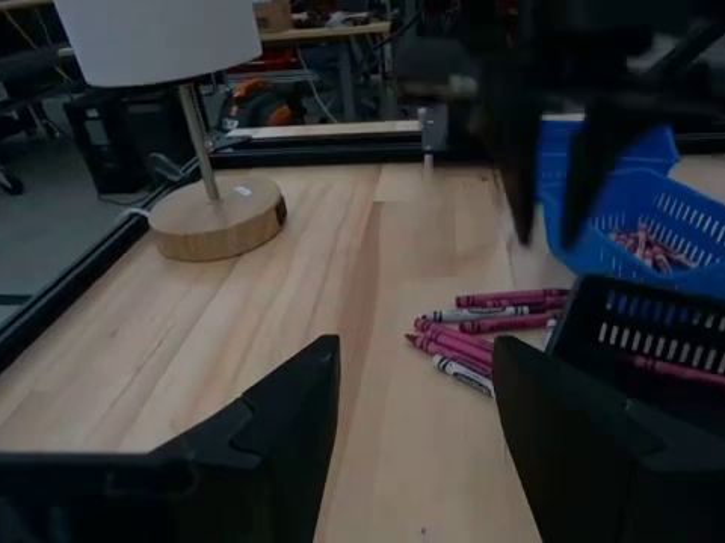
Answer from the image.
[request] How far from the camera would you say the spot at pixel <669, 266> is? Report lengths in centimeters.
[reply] Around 40.0 centimeters
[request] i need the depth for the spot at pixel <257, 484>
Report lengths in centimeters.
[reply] Around 5.3 centimeters
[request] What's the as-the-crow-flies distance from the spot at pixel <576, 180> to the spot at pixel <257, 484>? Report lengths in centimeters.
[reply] Around 25.7 centimeters
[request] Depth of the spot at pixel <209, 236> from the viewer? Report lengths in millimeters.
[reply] Around 473 millimeters
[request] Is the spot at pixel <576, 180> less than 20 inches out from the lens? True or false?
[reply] True
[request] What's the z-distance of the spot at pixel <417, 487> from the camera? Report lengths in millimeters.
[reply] Around 258 millimeters
